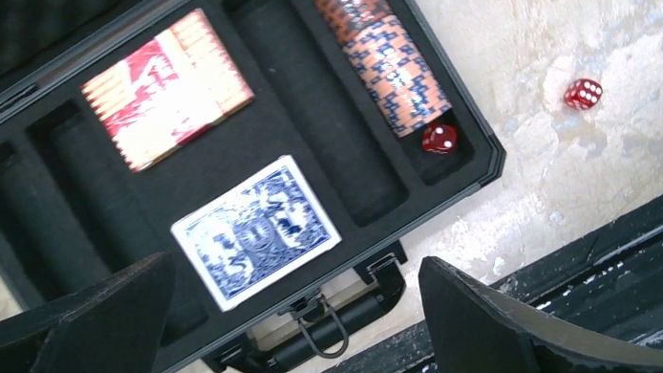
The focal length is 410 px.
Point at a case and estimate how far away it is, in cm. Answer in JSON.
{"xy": [26, 28], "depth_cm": 25.9}
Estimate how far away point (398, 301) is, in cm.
32.8
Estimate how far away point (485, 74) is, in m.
0.318
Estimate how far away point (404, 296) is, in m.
0.328
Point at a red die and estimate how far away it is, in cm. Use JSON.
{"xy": [583, 95], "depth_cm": 30.0}
